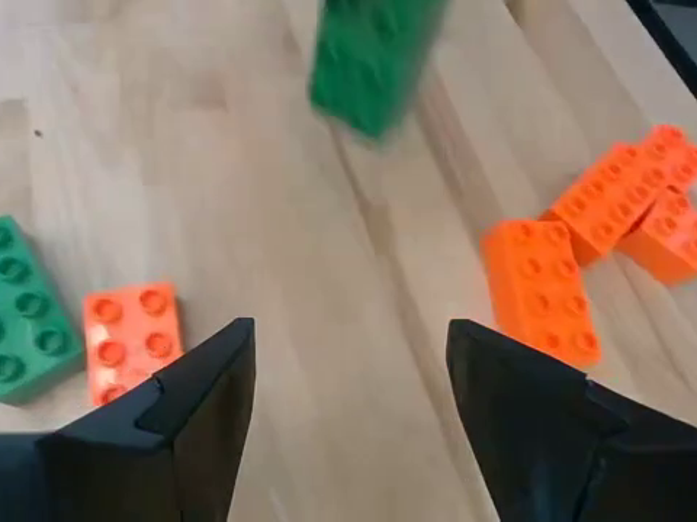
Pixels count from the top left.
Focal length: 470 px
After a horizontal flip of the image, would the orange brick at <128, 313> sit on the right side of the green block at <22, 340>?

No

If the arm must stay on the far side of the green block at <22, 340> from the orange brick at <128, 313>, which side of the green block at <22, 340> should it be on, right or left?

Left

